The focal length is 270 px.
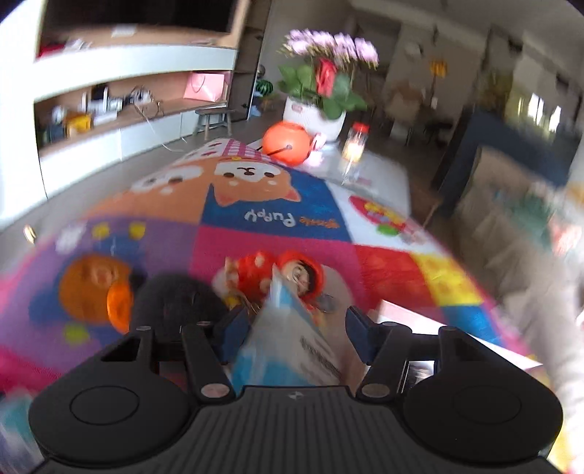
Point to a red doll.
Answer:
(288, 274)

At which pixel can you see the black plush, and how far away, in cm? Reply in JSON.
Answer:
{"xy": [175, 303], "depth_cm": 13.2}

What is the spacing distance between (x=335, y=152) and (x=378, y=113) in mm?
2922

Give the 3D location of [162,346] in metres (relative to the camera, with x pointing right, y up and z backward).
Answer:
(-0.045, -0.034, -0.080)

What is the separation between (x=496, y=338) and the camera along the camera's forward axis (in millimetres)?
271

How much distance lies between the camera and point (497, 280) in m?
0.826

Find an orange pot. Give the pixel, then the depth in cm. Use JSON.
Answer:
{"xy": [287, 144], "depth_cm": 73.1}

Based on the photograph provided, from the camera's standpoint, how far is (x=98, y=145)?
3.939 feet

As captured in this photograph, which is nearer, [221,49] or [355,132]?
[355,132]

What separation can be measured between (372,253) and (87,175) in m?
1.661

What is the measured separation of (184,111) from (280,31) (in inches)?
63.55

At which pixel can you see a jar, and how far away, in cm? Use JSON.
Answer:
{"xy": [354, 146], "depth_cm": 100.6}

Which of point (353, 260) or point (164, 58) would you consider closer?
point (353, 260)

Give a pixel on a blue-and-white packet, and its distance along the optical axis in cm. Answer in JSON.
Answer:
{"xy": [288, 343], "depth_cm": 14.6}

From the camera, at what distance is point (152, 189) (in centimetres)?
32.6

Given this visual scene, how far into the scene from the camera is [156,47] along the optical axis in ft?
3.992

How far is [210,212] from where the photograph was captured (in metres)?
0.315

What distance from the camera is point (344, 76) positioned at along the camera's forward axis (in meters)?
0.901

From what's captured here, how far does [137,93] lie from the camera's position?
148.0cm

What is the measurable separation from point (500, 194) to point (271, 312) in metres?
1.584

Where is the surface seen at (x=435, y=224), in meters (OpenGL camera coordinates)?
(0.919, 0.148, -1.626)

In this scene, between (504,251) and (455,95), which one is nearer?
(504,251)
